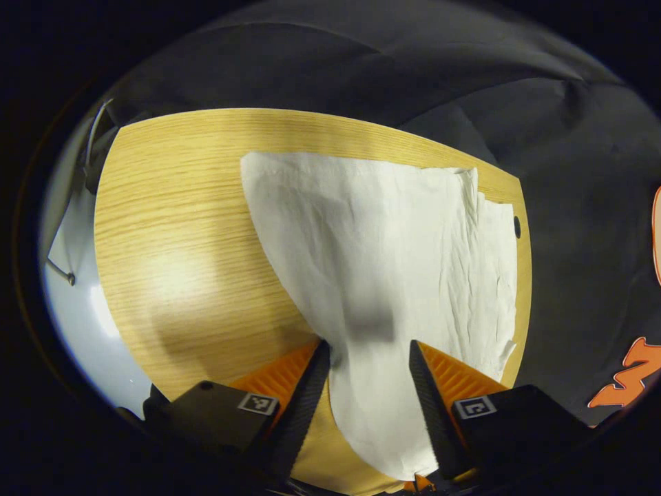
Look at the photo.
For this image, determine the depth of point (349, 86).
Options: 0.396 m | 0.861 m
0.396 m

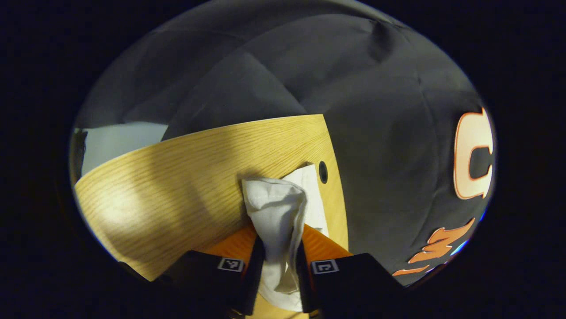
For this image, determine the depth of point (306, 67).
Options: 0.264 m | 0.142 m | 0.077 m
0.264 m

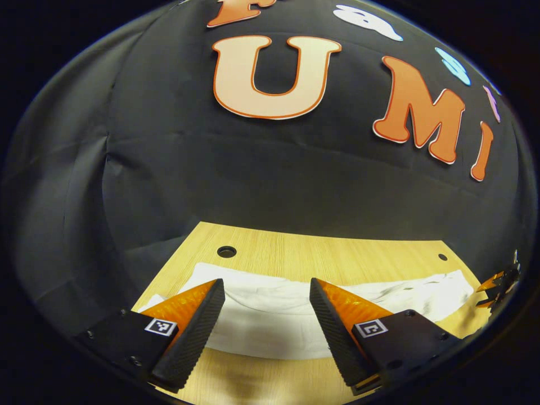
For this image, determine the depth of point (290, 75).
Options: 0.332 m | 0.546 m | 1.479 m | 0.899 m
0.332 m

